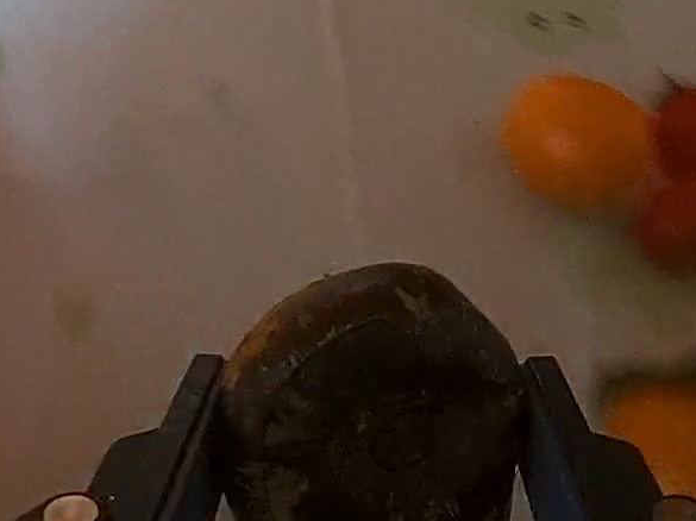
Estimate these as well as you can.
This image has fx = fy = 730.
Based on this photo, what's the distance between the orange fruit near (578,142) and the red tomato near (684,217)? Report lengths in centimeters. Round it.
~4 centimeters.

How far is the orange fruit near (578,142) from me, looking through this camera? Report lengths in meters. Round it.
~0.18 meters.

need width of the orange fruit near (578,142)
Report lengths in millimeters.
~42 millimeters.

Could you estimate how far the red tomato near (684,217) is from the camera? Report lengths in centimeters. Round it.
~18 centimeters.

